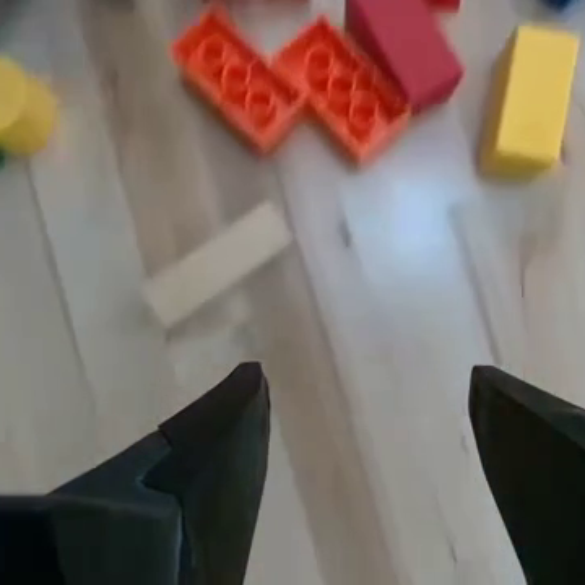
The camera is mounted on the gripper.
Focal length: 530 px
<question>What's the distance to the tan block at [215, 264] from the camera position? A rough figure will do.</question>
<answer>0.25 m</answer>
<question>Longest visible extent of the tan block at [215, 264]? A rough figure will do.</question>
<answer>0.08 m</answer>
<question>distance from camera to the yellow block at [532, 98]? A rough figure will do.</question>
<answer>0.24 m</answer>
